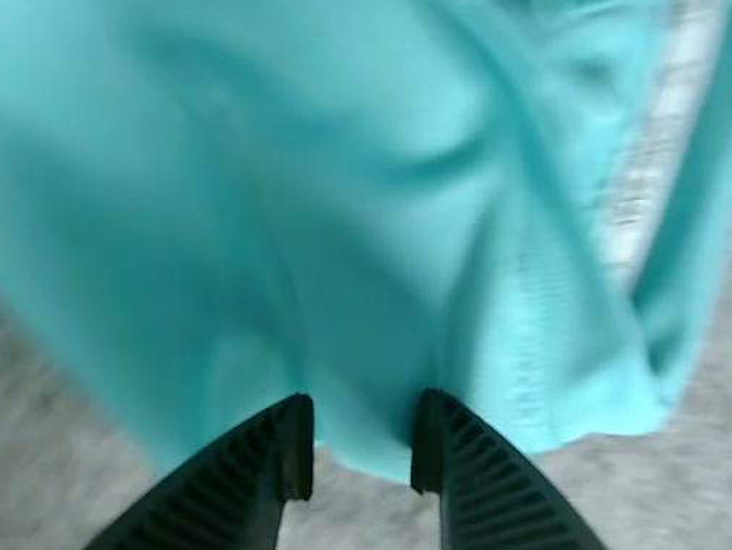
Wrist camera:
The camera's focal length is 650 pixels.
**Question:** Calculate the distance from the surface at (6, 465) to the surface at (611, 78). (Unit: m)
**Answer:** Roughly 0.158m in a straight line.

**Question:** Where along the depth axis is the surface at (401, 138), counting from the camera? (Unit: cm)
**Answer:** Around 13.6cm.

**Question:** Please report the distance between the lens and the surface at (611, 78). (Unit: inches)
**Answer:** 5.4in or so.

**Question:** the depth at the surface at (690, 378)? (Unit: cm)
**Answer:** Looks like 15.4cm.

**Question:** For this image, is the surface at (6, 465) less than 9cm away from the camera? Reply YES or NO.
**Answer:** NO

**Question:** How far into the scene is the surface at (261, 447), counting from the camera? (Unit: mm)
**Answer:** Depth: 110mm.

